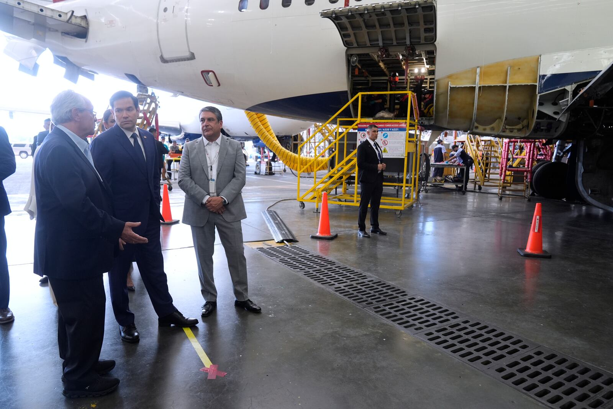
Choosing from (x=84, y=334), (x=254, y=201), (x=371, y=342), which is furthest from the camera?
(x=254, y=201)

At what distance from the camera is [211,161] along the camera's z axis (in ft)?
10.7

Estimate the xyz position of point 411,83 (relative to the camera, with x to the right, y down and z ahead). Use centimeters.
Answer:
(215, -246, 772)

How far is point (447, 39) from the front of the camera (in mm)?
5934

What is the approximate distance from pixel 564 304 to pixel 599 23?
4.31m

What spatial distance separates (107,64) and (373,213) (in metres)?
6.42

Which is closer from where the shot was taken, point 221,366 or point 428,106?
point 221,366

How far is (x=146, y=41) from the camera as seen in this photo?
7.39 m

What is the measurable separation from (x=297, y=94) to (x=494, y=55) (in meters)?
3.39

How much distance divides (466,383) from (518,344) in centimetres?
78

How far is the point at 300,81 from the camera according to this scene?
22.7ft

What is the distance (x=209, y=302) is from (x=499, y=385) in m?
2.24

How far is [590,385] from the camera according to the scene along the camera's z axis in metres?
2.27

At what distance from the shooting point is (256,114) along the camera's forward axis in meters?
14.0

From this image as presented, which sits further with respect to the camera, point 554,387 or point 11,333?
point 11,333

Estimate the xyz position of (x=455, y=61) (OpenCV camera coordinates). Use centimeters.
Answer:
(241, -231, 612)

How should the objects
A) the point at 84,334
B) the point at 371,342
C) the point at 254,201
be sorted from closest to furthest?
the point at 84,334 → the point at 371,342 → the point at 254,201

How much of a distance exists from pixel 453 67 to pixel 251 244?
4.31m

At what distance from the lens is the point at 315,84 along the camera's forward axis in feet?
22.8

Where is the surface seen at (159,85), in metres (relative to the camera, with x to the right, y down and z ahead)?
(-3.15, -2.54, 8.09)

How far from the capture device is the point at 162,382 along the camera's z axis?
7.37 ft

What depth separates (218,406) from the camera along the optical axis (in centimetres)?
203

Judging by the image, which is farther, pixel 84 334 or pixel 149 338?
pixel 149 338
